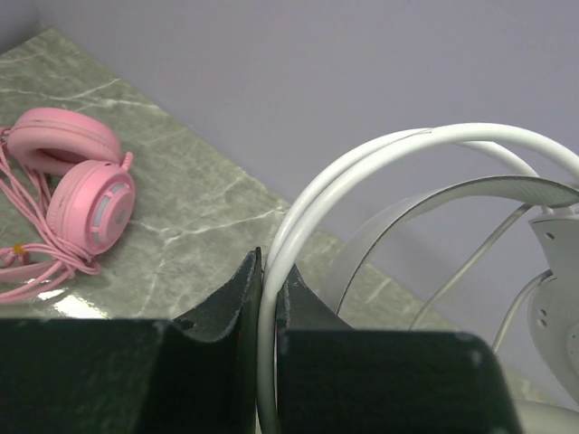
> From the camera's viewpoint, is point (80, 212) closer in than point (403, 231)?
yes
> Depth ordering question: the pink headset near (86, 181) in front of point (469, 225) relative to the camera?
yes
> From this vantage point, how far off is point (269, 58), in centimetres? Roughly is fine. Just the number.
38
> Give the 3D distance separating point (312, 296) and the pink headset near (86, 181). Report lengths in centimetres. Roughly is fine. Just the number.
32
> Need to know the nearer one: point (232, 88) or point (312, 296).
point (312, 296)
> What is the Euclidean distance between point (469, 225) and point (80, 212), in centimetres? Roughly is fine. Just the number.
42
> Find the distance between point (232, 88) and point (403, 231). Report lengths in centimetres. Roughly is fine. Just the number.
29
